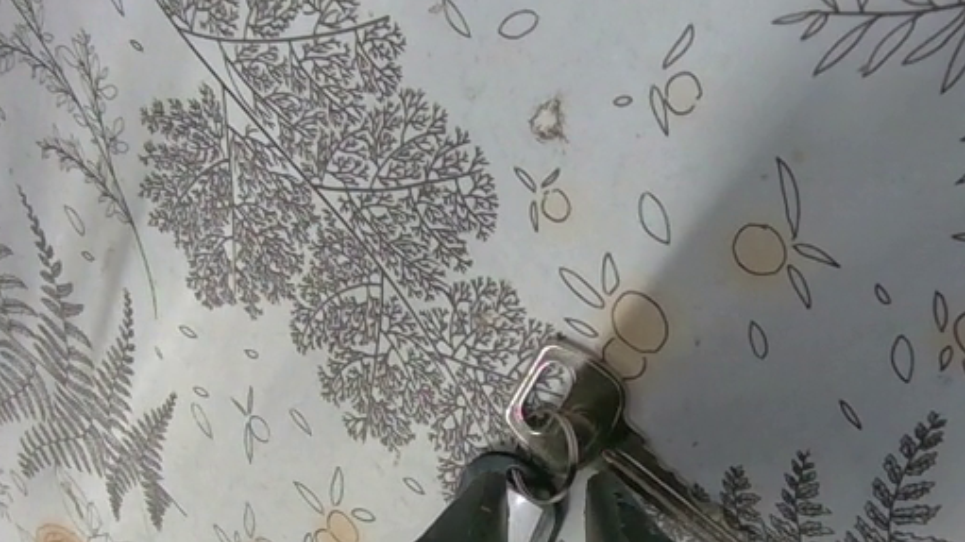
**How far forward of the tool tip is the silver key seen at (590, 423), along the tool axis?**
0.9 cm

